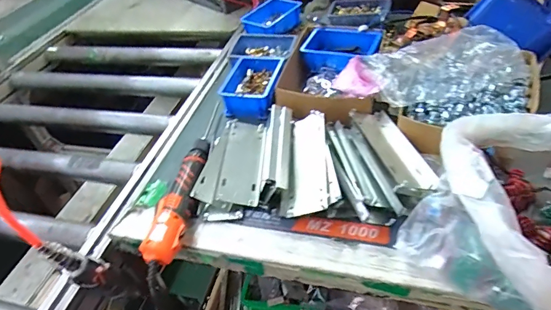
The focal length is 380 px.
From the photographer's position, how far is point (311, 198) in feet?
1.764

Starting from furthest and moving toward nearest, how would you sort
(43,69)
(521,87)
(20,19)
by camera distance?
1. (20,19)
2. (43,69)
3. (521,87)

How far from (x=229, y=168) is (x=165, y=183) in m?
0.113

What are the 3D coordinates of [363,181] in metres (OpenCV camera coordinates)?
(0.127, 0.039, 0.555)

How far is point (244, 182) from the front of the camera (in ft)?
1.956

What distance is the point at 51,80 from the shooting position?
3.551 ft

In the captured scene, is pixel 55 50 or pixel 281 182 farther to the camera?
pixel 55 50

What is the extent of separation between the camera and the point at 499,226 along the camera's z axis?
400mm

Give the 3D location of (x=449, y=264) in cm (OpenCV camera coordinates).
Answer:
(20.5, 12.8, 45.2)

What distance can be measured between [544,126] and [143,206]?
1.913ft

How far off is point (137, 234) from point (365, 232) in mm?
339

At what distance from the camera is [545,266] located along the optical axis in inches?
14.55

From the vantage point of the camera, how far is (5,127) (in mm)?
1084

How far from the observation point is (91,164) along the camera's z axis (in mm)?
751

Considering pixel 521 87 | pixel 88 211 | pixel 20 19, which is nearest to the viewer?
pixel 521 87

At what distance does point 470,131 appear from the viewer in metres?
0.509

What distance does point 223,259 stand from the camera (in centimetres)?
53.5

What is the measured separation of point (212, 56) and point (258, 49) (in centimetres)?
20.1

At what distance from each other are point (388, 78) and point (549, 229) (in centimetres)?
32.1

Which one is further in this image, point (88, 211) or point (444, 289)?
point (88, 211)

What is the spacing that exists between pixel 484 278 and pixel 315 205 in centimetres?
21.5

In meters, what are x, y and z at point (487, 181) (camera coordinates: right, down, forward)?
(0.248, 0.031, 0.449)

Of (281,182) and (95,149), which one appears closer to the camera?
(281,182)
